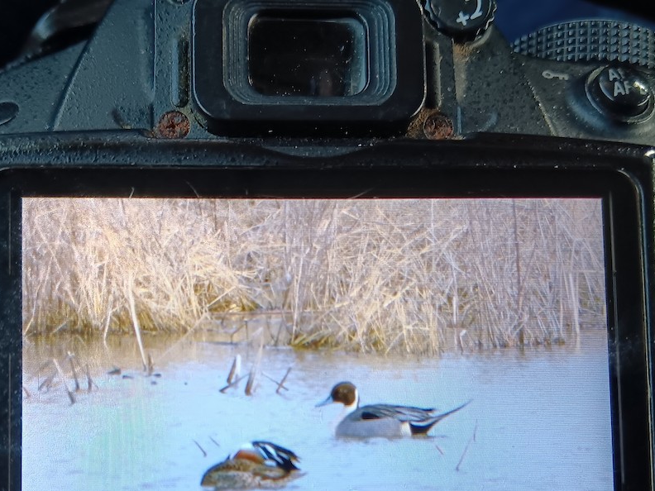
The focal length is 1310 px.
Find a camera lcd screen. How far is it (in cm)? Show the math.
Pixel: (288, 473)
Opposite edges: (25, 428), (615, 418)
Size in the image = √((615 − 25)² + (428 − 418)²) = 590 px
True size ≈ 6.1 cm
Depth = focal length × true size ÷ size in the image = 1310 × 6.1 ÷ 590 = 13.5 cm
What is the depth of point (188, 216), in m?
0.136
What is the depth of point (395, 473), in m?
0.136
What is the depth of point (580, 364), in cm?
13.9
